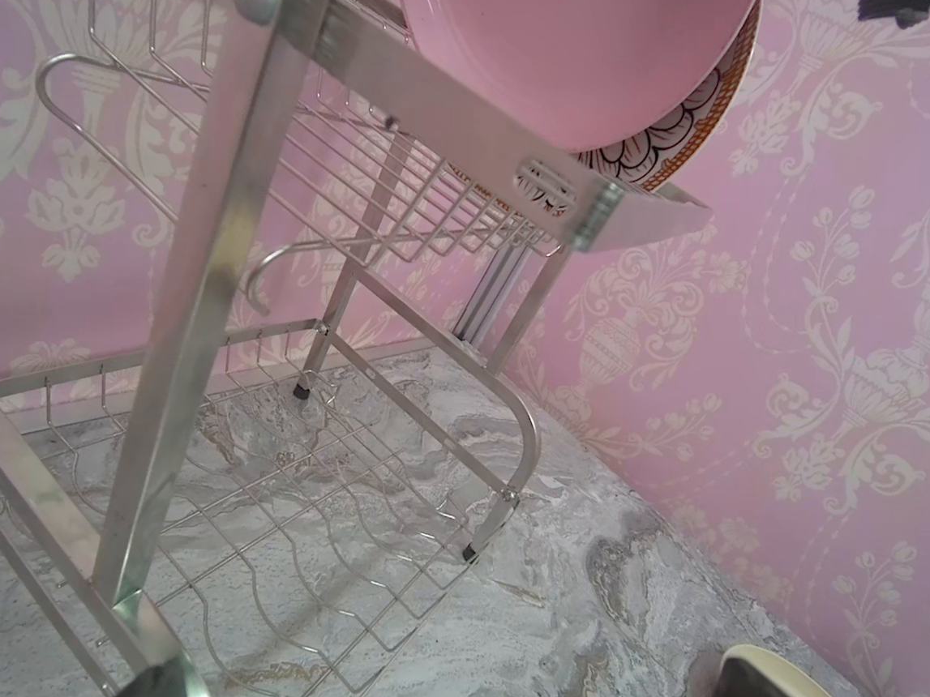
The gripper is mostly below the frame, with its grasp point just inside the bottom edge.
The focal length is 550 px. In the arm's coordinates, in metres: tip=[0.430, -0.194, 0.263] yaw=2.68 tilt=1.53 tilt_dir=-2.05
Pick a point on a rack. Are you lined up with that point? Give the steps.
Rack: pixel (289, 536)
Spot straight below the gripper: below the image
Error right in the image ≈ -0.010 m
Error up in the image ≈ 0.253 m
Image right, in the arm's axes = (cos(yaw), sin(yaw)) = (cos(2.68), sin(2.68)) = (-0.895, 0.445)
Image up, in the arm's axes = (-sin(yaw), cos(yaw)) = (-0.445, -0.895)
Move = error right * image right + error up * image up = -0.010 * (-0.895, 0.445) + 0.253 * (-0.445, -0.895) = (-0.104, -0.231) m
New position = tip + move = (0.430, -0.194) + (-0.104, -0.231) = (0.326, -0.425) m
Distance to move = sqrt((-0.104)^2 + (-0.231)^2) = 0.253 m
Lined up (within 0.02 m)? 0.253 >= 0.02, so no
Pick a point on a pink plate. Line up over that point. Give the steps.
Pink plate: pixel (580, 6)
Spot straight below the gripper: below the image
Error right in the image ≈ 0.023 m
Error up in the image ≈ 0.317 m
Image right, in the arm's axes = (cos(yaw), sin(yaw)) = (cos(2.68), sin(2.68)) = (-0.895, 0.445)
Image up, in the arm's axes = (-sin(yaw), cos(yaw)) = (-0.445, -0.895)
Move = error right * image right + error up * image up = 0.023 * (-0.895, 0.445) + 0.317 * (-0.445, -0.895) = (-0.162, -0.273) m
New position = tip + move = (0.430, -0.194) + (-0.162, -0.273) = (0.268, -0.467) m
Distance to move = sqrt((-0.162)^2 + (-0.273)^2) = 0.317 m
Lined up before moving (within 0.02 m)? 0.317 >= 0.02, so no
